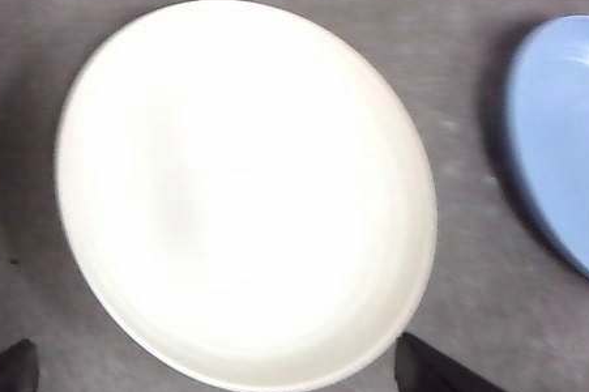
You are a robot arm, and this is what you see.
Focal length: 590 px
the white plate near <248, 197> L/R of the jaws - Right
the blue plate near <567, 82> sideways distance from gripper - 24.4 centimeters to the right
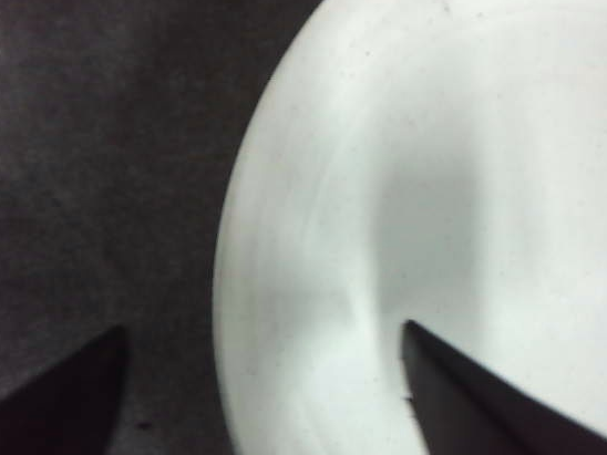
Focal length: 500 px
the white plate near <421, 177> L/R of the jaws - Right
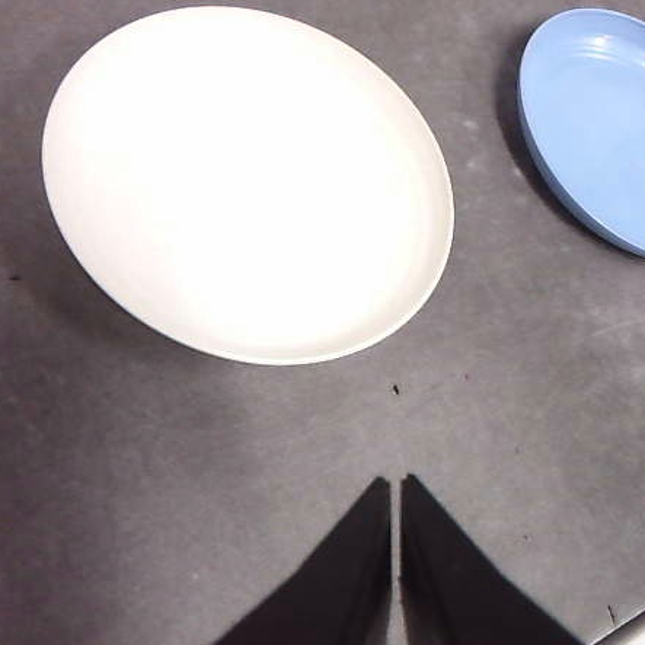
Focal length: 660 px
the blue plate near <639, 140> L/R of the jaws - Right
